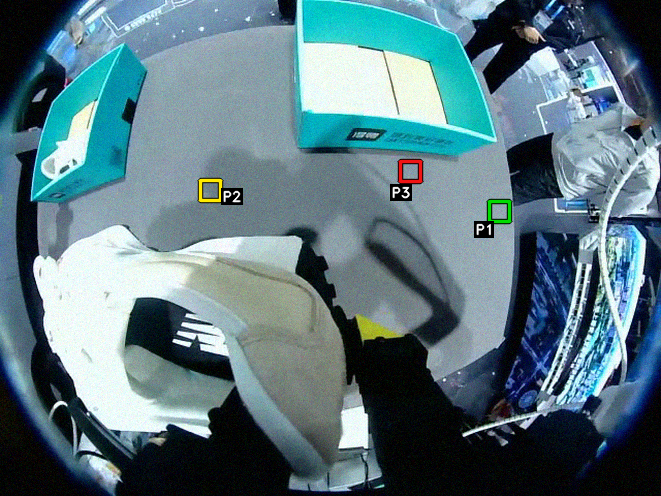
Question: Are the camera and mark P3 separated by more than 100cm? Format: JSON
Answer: {"result": false}

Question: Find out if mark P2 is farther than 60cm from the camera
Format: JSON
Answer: {"result": false}

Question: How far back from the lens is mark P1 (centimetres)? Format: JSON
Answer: {"result_cm": 49.6}

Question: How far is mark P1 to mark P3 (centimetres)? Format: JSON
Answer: {"result_cm": 32.7}

